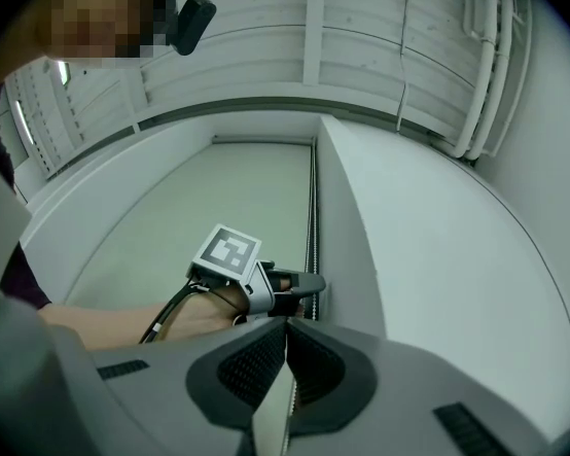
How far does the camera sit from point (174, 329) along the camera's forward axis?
5.15 inches

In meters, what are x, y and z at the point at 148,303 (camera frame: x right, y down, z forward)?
(-0.321, 0.172, 0.270)

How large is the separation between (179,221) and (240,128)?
0.918 meters

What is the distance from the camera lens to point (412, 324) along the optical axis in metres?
0.079

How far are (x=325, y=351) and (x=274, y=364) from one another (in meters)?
0.045

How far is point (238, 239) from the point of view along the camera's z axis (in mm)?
202

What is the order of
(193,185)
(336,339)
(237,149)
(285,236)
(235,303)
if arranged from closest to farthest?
(336,339) → (235,303) → (285,236) → (193,185) → (237,149)

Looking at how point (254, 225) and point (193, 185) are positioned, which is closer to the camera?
point (254, 225)

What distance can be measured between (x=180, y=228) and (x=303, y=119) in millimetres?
1030

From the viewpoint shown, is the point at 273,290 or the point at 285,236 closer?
the point at 273,290

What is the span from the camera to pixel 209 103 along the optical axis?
105.5 centimetres

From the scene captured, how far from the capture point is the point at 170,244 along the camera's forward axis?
0.392m

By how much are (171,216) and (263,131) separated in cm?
90.2

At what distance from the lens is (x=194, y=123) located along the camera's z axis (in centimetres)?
82.8

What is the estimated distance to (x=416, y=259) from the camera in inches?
4.70

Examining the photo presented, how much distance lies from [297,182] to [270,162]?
25.4cm

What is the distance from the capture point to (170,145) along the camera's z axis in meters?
0.680

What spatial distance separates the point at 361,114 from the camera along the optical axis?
1.090 m

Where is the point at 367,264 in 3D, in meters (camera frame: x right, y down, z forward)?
(0.076, 0.032, 0.129)

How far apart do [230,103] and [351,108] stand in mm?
992

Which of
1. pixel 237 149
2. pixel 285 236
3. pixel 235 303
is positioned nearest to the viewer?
pixel 235 303

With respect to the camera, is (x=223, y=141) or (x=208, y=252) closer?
(x=208, y=252)

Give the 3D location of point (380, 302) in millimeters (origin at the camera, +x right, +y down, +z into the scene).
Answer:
(69, 53, 95)
